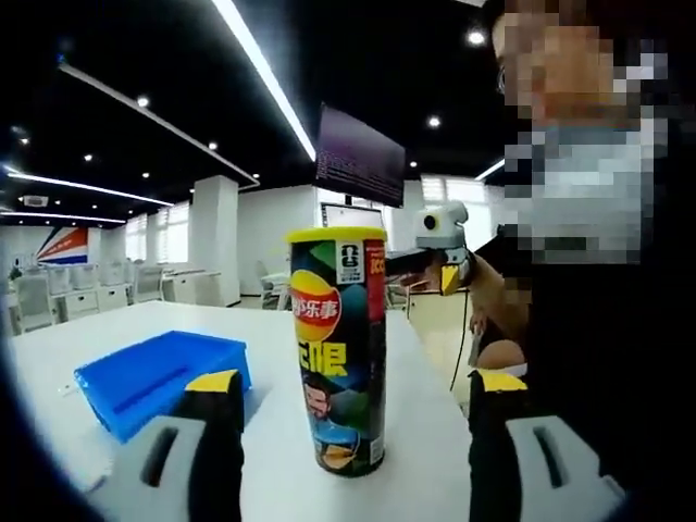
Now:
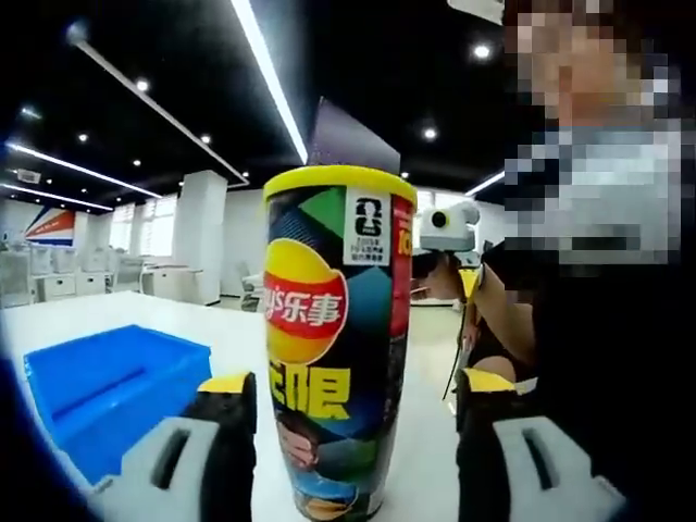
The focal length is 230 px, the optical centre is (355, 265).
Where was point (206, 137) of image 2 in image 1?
[213, 144]
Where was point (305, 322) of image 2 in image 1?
[318, 317]
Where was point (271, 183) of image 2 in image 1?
[290, 234]
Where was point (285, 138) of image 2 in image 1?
[291, 138]
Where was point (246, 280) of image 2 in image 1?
[265, 279]
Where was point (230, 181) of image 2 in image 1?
[240, 183]
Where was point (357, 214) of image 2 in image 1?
[342, 255]
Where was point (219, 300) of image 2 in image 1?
[240, 300]
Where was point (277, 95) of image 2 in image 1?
[279, 97]
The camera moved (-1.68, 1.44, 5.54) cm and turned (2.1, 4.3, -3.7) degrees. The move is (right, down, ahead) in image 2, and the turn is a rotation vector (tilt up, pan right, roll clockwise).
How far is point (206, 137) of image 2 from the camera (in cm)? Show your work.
Same point in image 1: (213, 144)
Lens distortion: too large to triangulate
Depth by eye ~ 259.7 cm
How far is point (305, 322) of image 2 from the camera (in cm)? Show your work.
Same point in image 1: (318, 317)
Lens distortion: small
Corrected for the turn = (318, 317) rotated by (-2.1, -4.3, 3.7) degrees = (296, 324)
Disparity in x = 296 - 305 = -9 px, too small to triangulate
Depth by eye ~ 7.1 cm
